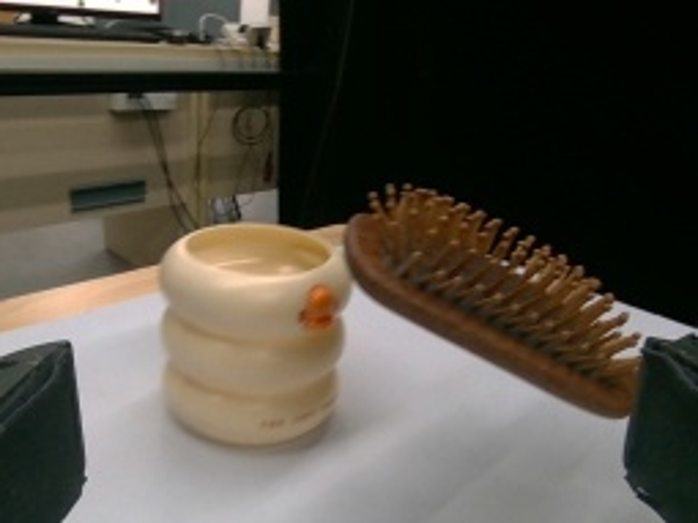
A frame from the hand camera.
Of the hairbrush located at column 494, row 297 and the cup located at column 253, row 335, the one sitting further away is the cup.
The cup located at column 253, row 335 has a width of 95 mm.
